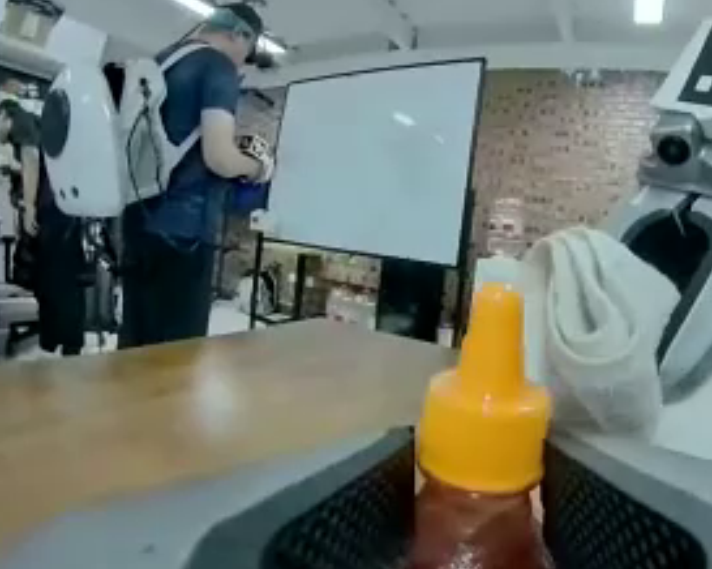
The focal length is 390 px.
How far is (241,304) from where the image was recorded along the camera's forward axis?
436.7 cm

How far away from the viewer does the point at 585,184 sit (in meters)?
2.618

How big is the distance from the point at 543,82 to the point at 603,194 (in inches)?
44.67

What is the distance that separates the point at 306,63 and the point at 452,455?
16.178ft

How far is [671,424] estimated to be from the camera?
13.1 centimetres

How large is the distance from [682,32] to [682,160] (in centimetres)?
369.4

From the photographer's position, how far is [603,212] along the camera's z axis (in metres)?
2.542

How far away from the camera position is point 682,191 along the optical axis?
15.2 cm

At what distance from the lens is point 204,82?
1076 mm

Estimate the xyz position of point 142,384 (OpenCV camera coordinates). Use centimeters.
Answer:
(-23.8, 11.0, 43.6)

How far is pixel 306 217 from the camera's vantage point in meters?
2.056

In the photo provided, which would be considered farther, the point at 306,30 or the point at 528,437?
the point at 306,30

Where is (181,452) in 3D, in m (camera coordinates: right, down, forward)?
(-0.147, 0.136, 0.322)

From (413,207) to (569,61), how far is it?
7.770 ft

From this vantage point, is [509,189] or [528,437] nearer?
[528,437]

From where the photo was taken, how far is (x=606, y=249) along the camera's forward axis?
0.435ft

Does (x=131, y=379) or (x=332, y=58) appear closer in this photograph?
(x=131, y=379)

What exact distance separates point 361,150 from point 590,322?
184.3 cm

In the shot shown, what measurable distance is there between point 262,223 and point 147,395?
6.076 feet

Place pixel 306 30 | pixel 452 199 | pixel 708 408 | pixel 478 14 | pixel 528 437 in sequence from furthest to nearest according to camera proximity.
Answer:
pixel 306 30 → pixel 478 14 → pixel 452 199 → pixel 708 408 → pixel 528 437

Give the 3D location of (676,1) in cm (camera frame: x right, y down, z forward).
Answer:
(222.5, -212.3, 179.8)

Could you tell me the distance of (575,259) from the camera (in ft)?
0.433

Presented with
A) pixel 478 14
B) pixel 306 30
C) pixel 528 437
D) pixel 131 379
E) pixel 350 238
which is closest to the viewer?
pixel 528 437
